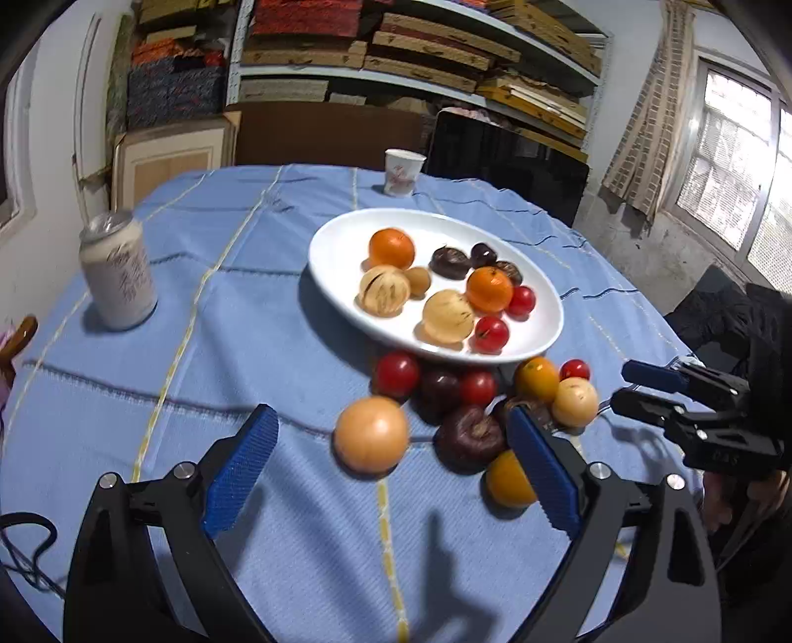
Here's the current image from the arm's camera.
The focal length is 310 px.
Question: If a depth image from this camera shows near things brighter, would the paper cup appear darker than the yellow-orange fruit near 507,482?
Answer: yes

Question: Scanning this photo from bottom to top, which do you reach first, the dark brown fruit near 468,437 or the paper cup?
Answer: the dark brown fruit

